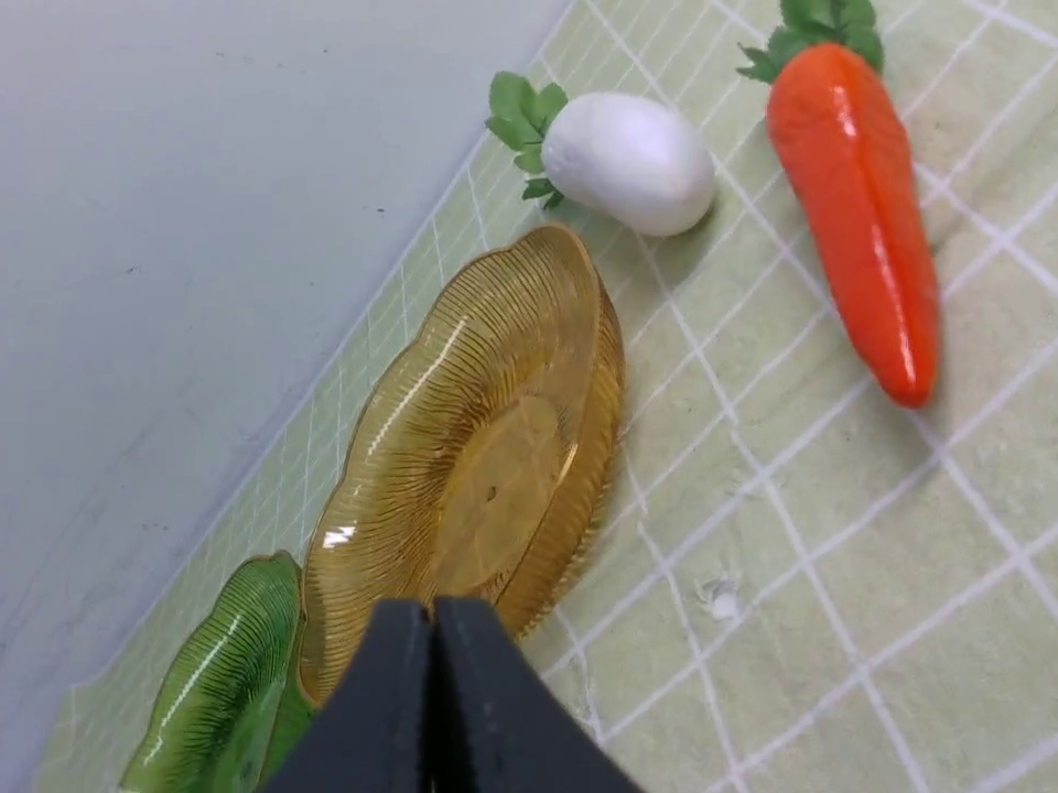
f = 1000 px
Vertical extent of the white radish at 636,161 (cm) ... 5.5
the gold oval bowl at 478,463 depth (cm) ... 51.4
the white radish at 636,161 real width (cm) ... 4.9
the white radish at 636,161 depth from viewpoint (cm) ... 40.7
